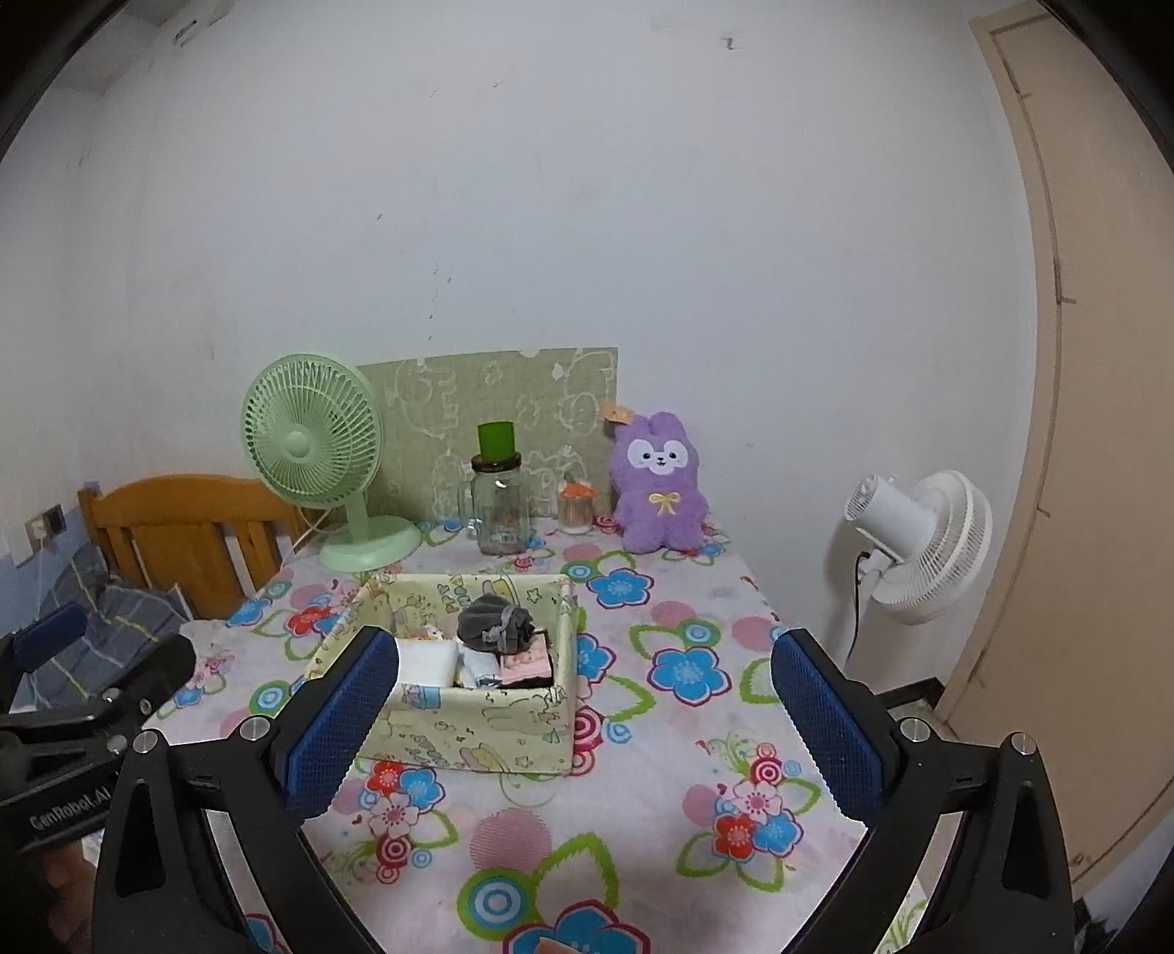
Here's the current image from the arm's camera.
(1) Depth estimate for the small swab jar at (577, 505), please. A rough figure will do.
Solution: 68 centimetres.
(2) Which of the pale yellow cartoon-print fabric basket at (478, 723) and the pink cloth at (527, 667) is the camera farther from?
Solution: The pink cloth.
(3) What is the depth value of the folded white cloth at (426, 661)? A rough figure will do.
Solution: 32 centimetres.
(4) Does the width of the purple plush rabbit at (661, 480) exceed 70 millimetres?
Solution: Yes.
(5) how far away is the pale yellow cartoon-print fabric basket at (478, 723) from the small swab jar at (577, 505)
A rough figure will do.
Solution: 44 centimetres.
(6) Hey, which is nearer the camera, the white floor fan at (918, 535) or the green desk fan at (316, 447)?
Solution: The green desk fan.
